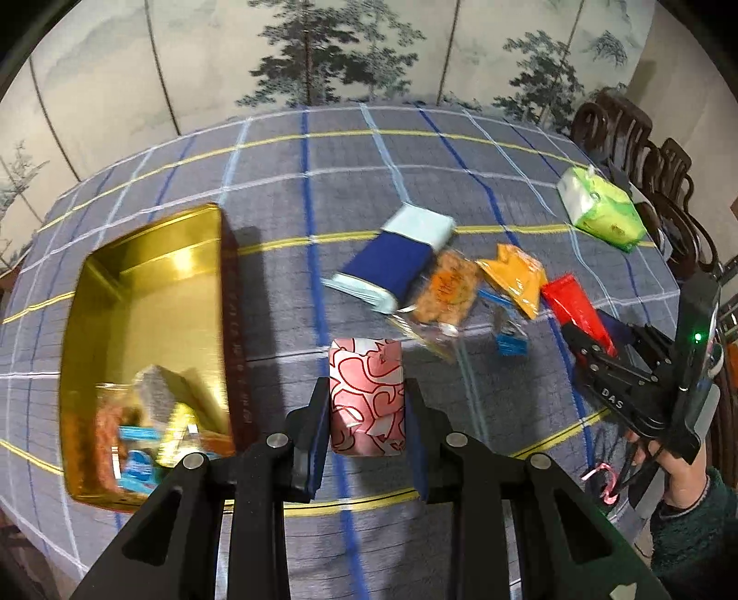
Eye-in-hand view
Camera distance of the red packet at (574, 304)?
22.1 centimetres
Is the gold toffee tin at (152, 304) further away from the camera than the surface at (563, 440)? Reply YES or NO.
YES
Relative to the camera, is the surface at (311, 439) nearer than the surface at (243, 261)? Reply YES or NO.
YES
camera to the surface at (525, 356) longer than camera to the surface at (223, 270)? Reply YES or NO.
YES
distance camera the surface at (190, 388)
18.2 centimetres
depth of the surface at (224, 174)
30.4 centimetres
